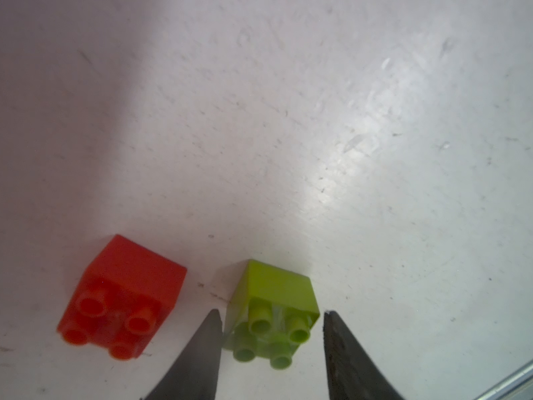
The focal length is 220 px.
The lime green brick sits 3 in from the camera.
